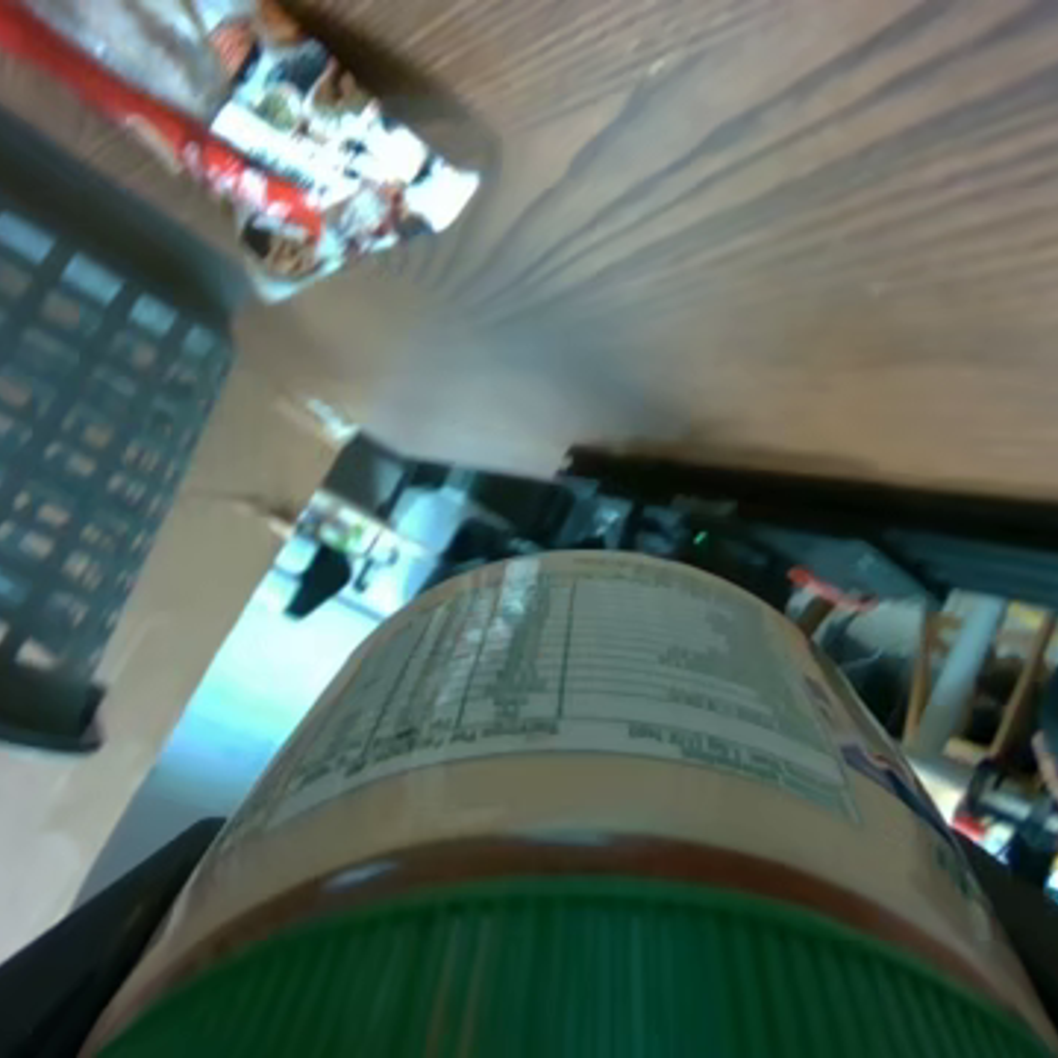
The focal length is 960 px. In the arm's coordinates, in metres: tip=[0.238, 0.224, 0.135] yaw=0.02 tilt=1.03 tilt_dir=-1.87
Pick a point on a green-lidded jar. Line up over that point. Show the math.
Green-lidded jar: pixel (586, 847)
Where the gripper would land: (716, 611)
Gap right in the image ≈ -0.003 m
Gap up in the image ≈ 0.036 m (measured parallel to the ground, though from here the point appears below the landing spot)
Image right, in the arm's axes = (cos(yaw), sin(yaw)) = (cos(0.02), sin(0.02)) = (1.000, 0.020)
Image up, in the arm's axes = (-sin(yaw), cos(yaw)) = (-0.020, 1.000)
Move = gap right × image right + gap up × image up = -0.003 × (1.000, 0.020) + 0.036 × (-0.020, 1.000) = (-0.004, 0.036) m
Target = tip + move = (0.238, 0.224) + (-0.004, 0.036) = (0.234, 0.260) m
Length of the move = √((-0.004)² + 0.036²) = 0.036 m
Already lined up (within 0.02 m)? 0.036 ≥ 0.02, so no
